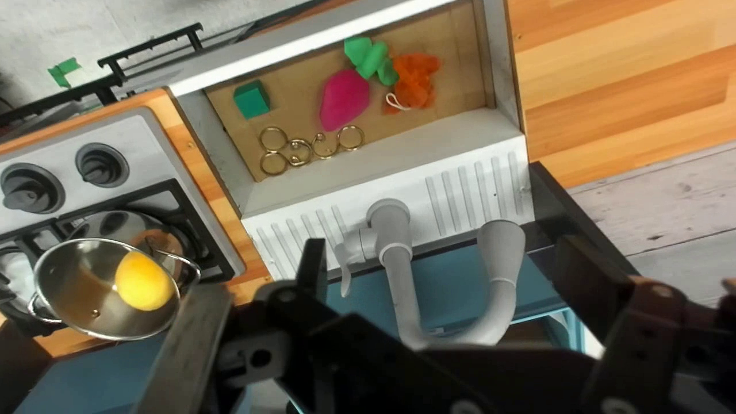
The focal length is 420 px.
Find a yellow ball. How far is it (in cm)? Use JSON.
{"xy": [144, 282], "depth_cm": 39.7}
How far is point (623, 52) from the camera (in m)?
0.393
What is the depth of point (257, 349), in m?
0.112
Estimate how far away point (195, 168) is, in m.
0.448
